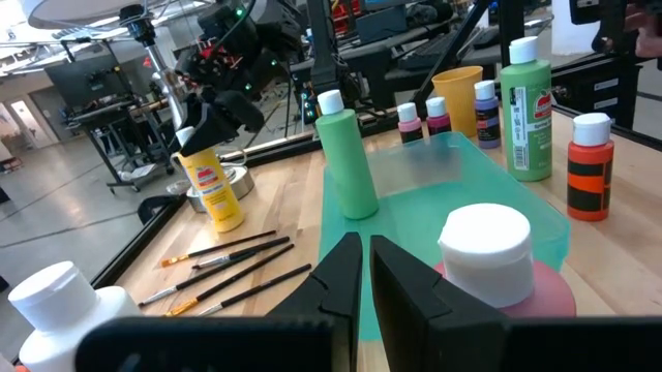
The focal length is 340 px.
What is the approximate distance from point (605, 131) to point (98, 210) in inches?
140.36

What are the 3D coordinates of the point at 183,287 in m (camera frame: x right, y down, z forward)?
(-0.161, 0.106, 0.358)

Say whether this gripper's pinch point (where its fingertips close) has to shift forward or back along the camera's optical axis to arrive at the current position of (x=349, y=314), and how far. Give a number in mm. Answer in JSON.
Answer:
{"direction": "back", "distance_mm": 49}

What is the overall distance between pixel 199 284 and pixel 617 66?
3.006 ft

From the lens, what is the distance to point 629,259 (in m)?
0.238

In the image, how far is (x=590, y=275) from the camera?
237 millimetres

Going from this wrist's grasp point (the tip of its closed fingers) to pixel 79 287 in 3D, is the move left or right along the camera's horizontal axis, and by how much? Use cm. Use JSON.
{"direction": "left", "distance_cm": 14.5}

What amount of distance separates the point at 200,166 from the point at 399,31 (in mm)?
1106

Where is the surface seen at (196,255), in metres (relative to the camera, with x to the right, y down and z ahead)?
(-0.164, 0.079, 0.398)

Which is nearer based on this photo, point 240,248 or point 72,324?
point 72,324

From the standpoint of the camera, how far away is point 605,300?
22.1 centimetres

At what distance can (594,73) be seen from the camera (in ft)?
2.370

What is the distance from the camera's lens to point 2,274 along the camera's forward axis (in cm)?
243.7

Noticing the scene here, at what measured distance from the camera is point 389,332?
0.081 metres

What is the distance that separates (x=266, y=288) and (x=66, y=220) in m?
3.550

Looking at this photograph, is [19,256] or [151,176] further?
[151,176]

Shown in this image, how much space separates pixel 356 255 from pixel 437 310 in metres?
0.031

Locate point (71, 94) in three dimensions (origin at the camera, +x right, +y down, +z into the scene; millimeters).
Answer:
(-2645, -959, 3343)

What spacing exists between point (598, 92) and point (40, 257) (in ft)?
11.076

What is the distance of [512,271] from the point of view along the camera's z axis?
10.5 cm

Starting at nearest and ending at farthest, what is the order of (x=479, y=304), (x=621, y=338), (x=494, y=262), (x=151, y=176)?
(x=621, y=338), (x=479, y=304), (x=494, y=262), (x=151, y=176)

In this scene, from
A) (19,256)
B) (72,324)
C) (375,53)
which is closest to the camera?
(72,324)

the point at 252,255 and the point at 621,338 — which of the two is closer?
the point at 621,338

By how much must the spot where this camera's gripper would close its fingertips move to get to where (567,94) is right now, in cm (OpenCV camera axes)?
(51.2, -23.2, 63.2)

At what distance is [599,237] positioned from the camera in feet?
0.846

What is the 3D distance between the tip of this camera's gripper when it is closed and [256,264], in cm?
25.5

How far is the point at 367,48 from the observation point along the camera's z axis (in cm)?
116.7
